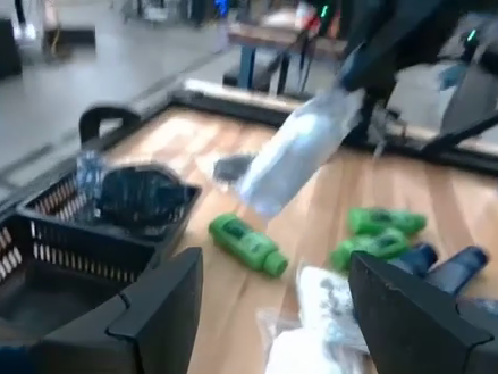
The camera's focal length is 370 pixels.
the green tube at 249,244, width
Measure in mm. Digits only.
36
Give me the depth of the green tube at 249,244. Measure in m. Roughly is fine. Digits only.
0.40
